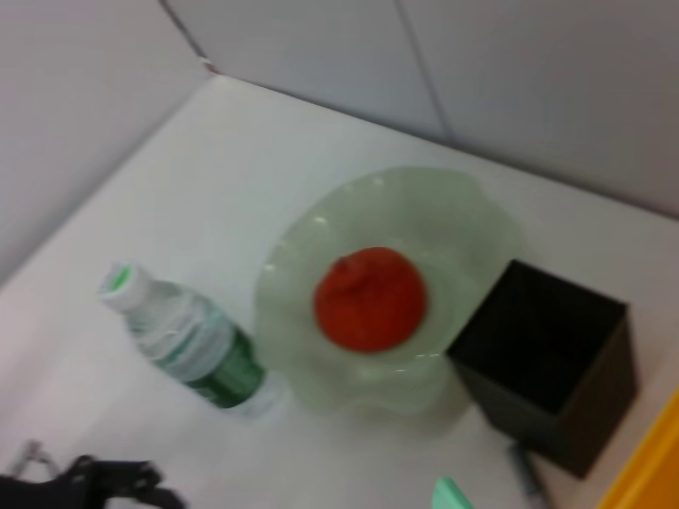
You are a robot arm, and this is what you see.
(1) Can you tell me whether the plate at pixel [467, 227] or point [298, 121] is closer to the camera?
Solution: the plate at pixel [467, 227]
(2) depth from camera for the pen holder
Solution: approximately 17.5 inches
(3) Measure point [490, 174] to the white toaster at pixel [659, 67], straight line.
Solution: not in this picture
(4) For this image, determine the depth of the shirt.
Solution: shirt not visible
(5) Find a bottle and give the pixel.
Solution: [186, 339]
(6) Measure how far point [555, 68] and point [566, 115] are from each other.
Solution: approximately 1.7 inches
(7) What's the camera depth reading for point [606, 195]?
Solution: approximately 20.4 inches
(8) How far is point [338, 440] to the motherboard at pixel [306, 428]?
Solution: not visible
